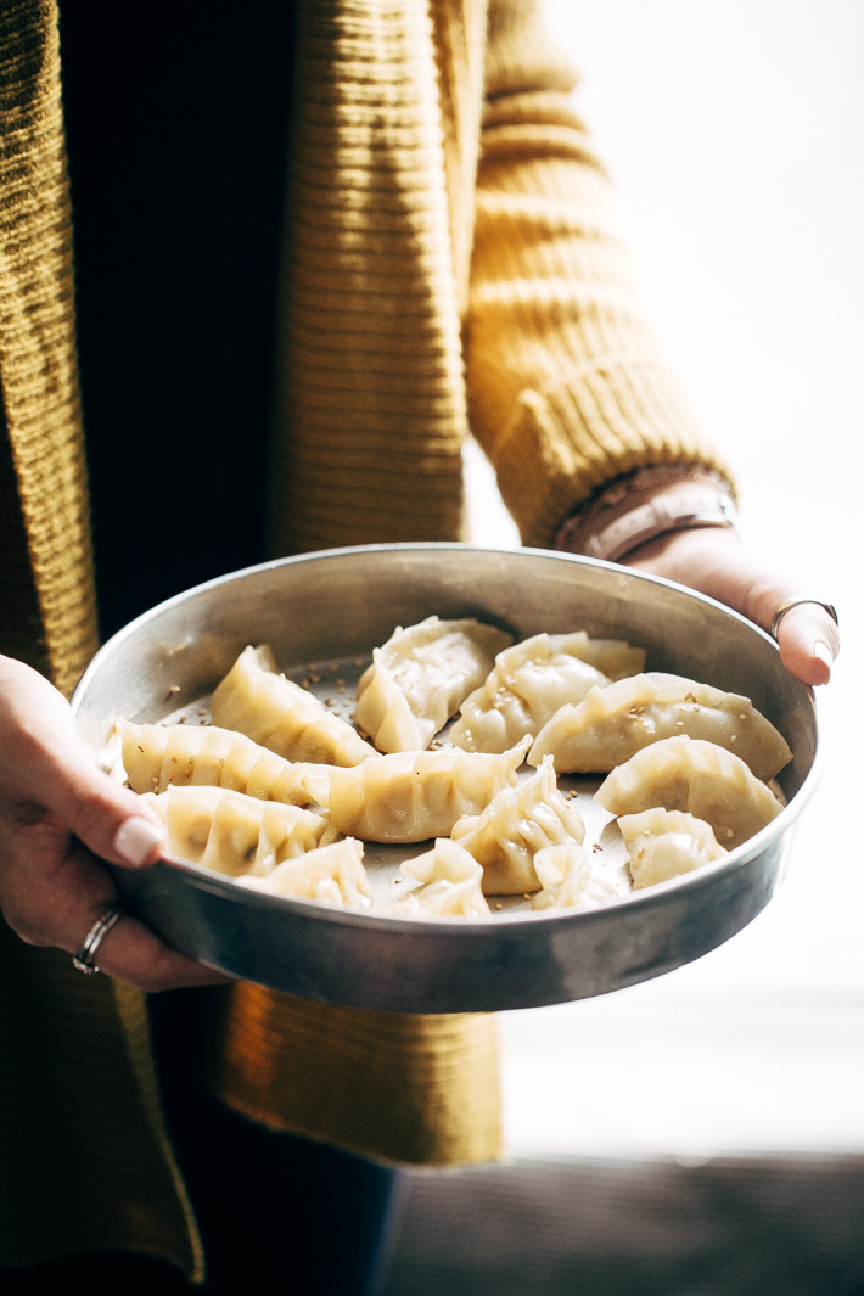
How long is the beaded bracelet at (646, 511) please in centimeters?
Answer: Approximately 6.7 cm.
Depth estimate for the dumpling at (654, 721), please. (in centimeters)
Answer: Approximately 50.0 cm.
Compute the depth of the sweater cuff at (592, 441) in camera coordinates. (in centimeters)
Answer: Approximately 55.2 cm.
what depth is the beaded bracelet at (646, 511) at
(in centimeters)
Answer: Approximately 54.5 cm.
